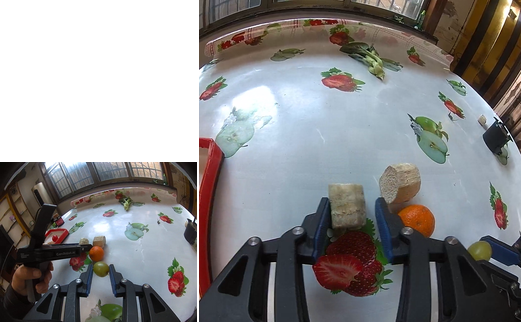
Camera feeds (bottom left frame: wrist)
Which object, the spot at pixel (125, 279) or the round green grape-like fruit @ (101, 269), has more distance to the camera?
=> the round green grape-like fruit @ (101, 269)
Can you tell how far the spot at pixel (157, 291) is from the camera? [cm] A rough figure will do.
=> 10 cm
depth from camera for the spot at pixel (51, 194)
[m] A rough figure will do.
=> 1.40 m
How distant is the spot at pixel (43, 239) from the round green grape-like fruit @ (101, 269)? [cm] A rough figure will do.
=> 11 cm
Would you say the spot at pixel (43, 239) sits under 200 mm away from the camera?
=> yes
